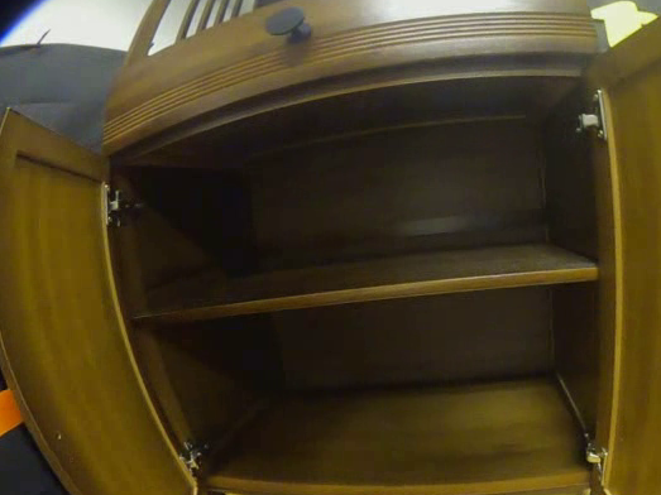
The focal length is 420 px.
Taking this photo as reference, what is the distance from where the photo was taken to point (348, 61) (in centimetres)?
35.0

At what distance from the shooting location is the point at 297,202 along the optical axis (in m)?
0.697

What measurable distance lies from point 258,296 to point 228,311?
0.123ft

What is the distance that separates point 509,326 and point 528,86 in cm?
44.3

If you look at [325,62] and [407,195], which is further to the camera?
[407,195]

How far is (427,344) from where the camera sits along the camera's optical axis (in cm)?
65.3

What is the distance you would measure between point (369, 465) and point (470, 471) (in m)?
0.135

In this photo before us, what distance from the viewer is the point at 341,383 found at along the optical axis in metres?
0.713

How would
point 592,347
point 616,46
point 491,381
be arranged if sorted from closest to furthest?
point 616,46 → point 592,347 → point 491,381

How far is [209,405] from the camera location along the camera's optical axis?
1.778 ft

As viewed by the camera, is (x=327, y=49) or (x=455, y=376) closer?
(x=327, y=49)

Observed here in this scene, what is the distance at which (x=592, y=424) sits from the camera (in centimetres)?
34.0

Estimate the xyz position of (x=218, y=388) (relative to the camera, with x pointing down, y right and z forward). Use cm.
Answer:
(22.5, -18.8, 57.5)

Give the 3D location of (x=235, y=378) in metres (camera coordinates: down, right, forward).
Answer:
(0.226, -0.169, 0.624)

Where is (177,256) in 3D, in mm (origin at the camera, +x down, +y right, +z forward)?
(4, -225, 557)

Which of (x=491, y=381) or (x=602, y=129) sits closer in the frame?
(x=602, y=129)

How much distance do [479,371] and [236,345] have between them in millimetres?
423

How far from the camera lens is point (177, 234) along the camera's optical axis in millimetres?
563

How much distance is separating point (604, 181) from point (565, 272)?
102mm

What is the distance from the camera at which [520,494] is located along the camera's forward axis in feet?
1.075

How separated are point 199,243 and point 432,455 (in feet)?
1.576

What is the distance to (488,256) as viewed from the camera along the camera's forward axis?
41.9 cm

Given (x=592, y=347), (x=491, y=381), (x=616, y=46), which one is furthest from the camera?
(x=491, y=381)
